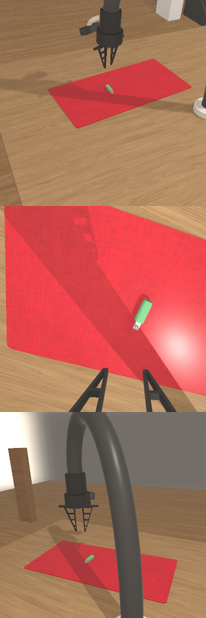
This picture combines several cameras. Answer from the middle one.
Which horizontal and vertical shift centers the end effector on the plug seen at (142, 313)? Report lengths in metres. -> Right by 0.020 metres, up by 0.009 metres.
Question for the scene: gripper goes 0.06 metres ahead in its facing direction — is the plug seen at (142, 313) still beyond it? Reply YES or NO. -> YES.
